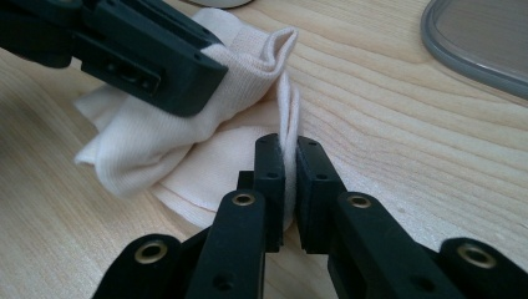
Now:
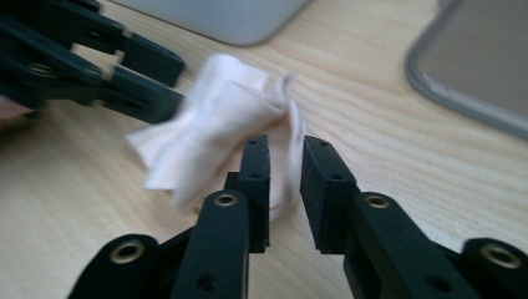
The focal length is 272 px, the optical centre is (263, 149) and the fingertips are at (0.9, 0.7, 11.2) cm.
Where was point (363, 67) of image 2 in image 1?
[369, 32]
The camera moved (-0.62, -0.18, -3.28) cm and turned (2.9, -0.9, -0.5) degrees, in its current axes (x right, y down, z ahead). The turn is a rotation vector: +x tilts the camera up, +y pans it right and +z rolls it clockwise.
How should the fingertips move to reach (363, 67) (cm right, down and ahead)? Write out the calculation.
In image 1: (369, 32)
Lens distortion: small
Corrected for the turn = (369, 32) rotated by (-2.9, 0.9, 0.5) degrees = (373, 48)
Parallax in y = 48 - 67 = -19 px
Pixels from centre = 48 - 149 = -101 px
Depth = (focal length · move down - pixels from centre · move ahead) / parallax = (272 · (-0.18) - (-101) · (-3.28)) / (-19) = (-48.96 - 331.28) / (-19) = -380.24 / (-19) = 20.0 cm
Right of the camera = (x - centre x) · depth / focal length = (363 - 263) · 20.0 / 272 = 7.4 cm
Down from the camera = (y - centre y) · depth / focal length = (67 - 149) · 20.0 / 272 = -6.0 cm
Offset = (right, down, depth) - fingertips = (7.4, -6.0, 20.0) - (0.9, 0.7, 11.2) = (6.5, -6.7, 8.8) cm
Would closing now pinch that exact spot? no
